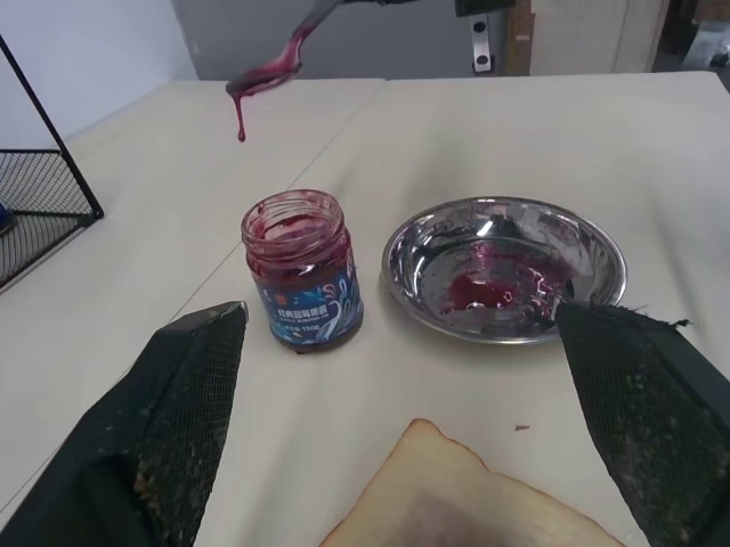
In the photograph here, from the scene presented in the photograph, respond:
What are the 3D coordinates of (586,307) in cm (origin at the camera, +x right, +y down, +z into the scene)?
(4.4, 0.5, 8.8)

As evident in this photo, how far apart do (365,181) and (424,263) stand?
14.2 cm

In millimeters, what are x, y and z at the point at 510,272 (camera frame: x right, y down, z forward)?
(93, -4, 289)

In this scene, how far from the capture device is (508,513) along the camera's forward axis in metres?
0.170

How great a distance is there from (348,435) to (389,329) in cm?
7.1

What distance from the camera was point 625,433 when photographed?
0.248 ft

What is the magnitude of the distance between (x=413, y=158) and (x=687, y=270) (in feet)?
0.809

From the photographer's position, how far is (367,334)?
0.268 meters

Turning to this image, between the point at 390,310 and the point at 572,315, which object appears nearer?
the point at 572,315

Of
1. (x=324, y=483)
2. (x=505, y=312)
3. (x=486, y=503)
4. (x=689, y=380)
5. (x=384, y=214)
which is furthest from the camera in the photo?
(x=384, y=214)

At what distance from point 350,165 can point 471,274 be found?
0.201 meters

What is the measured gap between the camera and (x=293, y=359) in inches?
10.25

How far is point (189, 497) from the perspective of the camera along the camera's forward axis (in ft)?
0.227

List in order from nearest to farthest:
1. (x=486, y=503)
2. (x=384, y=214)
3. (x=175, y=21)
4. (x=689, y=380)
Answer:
(x=689, y=380)
(x=486, y=503)
(x=384, y=214)
(x=175, y=21)

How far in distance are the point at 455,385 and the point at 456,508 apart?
0.068m

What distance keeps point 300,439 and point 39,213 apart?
15.51 inches

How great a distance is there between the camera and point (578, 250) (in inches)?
11.00

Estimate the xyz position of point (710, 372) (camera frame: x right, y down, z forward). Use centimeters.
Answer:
(4.9, 1.3, 6.4)

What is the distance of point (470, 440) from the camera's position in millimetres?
208

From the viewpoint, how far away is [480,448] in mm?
205

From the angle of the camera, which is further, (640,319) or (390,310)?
(390,310)

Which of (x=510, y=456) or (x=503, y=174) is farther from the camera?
(x=503, y=174)

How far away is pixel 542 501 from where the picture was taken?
0.563 feet
